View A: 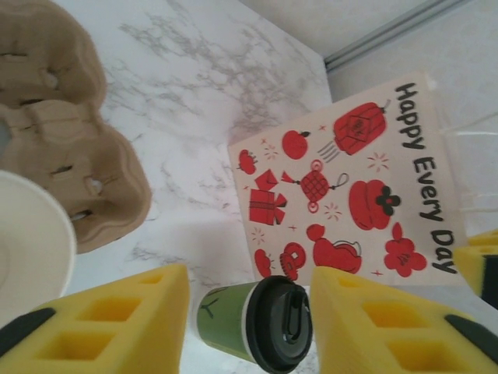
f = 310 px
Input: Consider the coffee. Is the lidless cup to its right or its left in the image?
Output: left
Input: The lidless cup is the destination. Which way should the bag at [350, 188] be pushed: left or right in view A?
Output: left
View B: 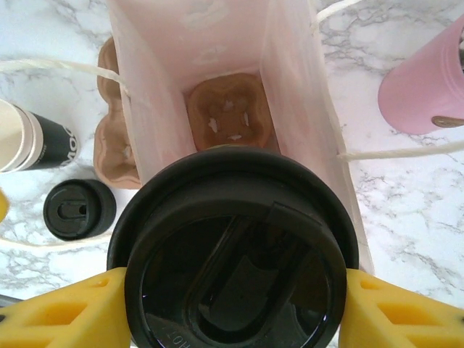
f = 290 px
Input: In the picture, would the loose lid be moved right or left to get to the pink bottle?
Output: right
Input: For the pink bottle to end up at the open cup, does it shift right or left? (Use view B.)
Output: left
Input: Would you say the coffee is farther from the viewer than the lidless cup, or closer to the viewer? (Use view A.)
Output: farther
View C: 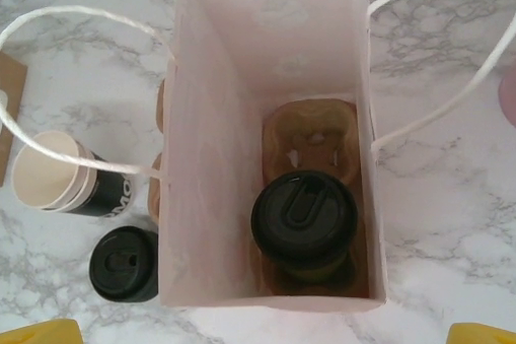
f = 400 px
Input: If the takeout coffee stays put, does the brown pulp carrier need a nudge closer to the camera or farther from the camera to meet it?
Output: closer
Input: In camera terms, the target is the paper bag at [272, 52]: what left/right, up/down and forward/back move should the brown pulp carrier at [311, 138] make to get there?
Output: 50 millimeters to the left / 59 millimeters up / 129 millimeters back
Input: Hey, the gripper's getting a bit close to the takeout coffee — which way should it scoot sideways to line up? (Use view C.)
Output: right
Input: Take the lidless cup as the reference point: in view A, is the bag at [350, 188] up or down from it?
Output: up
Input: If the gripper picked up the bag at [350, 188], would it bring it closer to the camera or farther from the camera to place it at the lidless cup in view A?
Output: closer
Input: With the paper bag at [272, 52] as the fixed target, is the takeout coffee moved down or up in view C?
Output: up
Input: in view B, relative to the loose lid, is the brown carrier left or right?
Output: right
